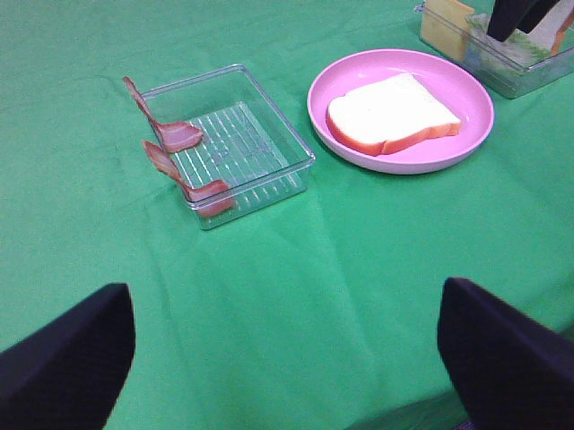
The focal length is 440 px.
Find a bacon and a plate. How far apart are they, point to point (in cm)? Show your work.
Bacon: pixel (178, 136), depth: about 52.7 cm
Plate: pixel (453, 85), depth: about 55.3 cm
Difference in the image plane: about 34.3 cm
Depth difference = 55.3 - 52.7 = 2.6 cm
Distance = sqrt(difference in the image plane^2 + depth difference^2) = sqrt(34.3^2 + 2.6^2) = 34.4 cm
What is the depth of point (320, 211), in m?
0.452
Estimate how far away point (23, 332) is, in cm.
37.8
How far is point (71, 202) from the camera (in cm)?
47.1
